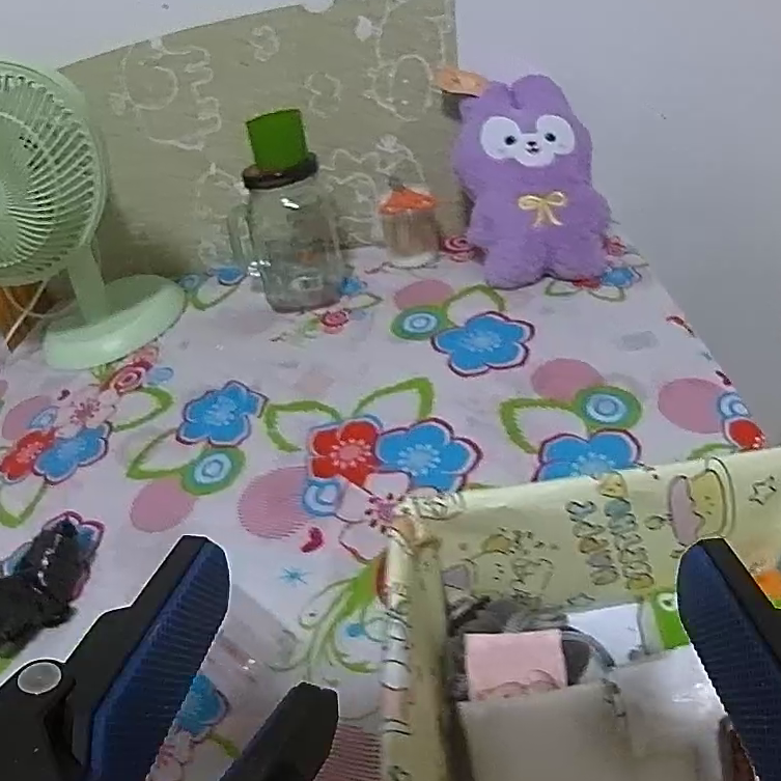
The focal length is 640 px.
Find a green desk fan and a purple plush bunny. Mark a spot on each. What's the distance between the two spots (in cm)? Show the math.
Green desk fan: pixel (1, 185), depth ≈ 40.8 cm
Purple plush bunny: pixel (534, 180), depth ≈ 56.5 cm
Gap in the image plane ≈ 44.1 cm
Depth gap = 56.5 - 40.8 = 15.7 cm
Distance = sqrt(gap in the image plane^2 + depth gap^2) = sqrt(44.1^2 + 15.7^2) = 46.8 cm
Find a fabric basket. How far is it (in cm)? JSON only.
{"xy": [620, 523], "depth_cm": 25.8}
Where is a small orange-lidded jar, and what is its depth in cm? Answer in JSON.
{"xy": [409, 228], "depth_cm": 62.6}
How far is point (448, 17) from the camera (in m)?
0.581
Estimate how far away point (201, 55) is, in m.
0.577
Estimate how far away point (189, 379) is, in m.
0.525
